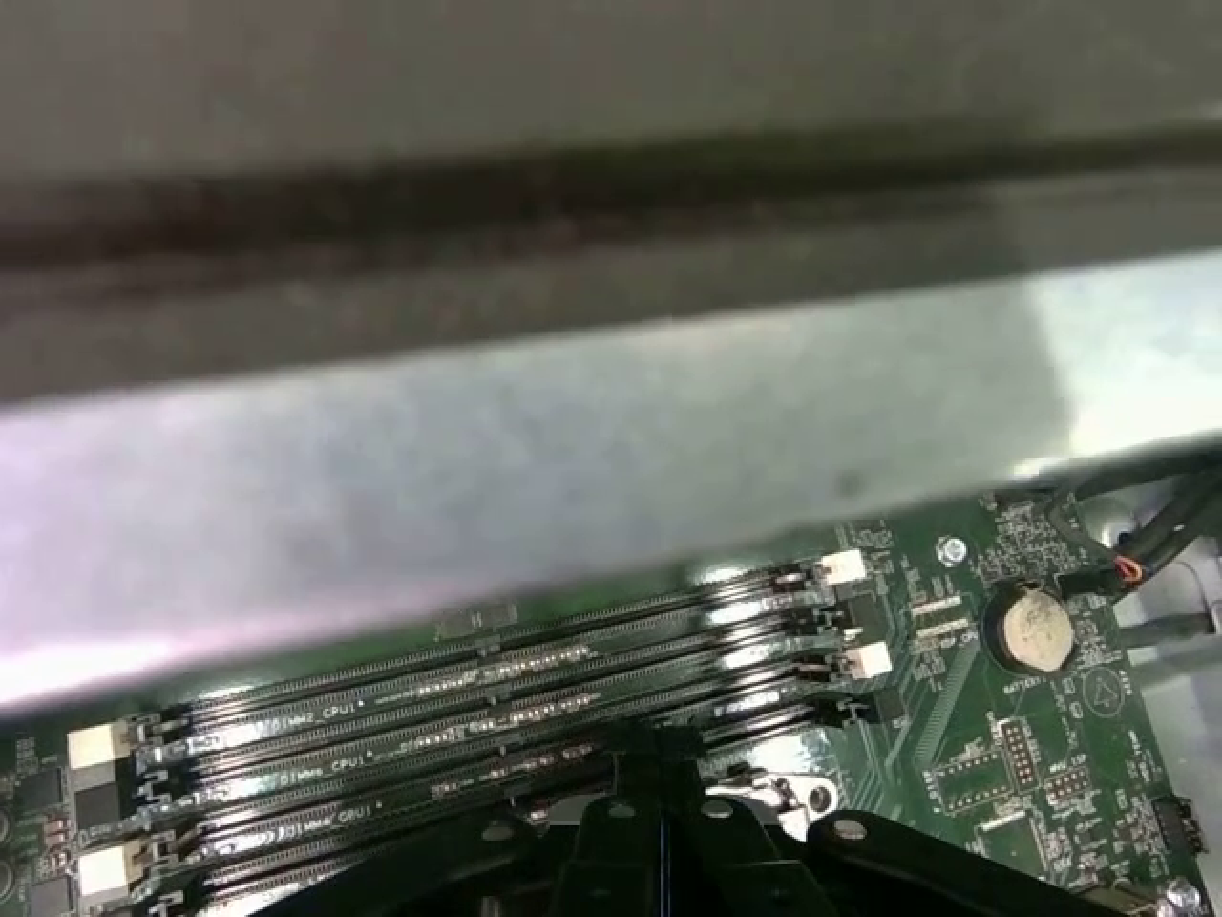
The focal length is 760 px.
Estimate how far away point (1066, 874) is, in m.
0.183
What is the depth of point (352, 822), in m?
0.152
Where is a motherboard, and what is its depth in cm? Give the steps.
Pixel: (905, 663)
Edge pixels: (115, 705), (1142, 705)
Size in pixels = 1142 - 115 = 1027 px
True size ≈ 24.4 cm
Depth = focal length · true size / size in pixels = 760 · 24.4 / 1027 = 18.1 cm
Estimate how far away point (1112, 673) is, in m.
0.198
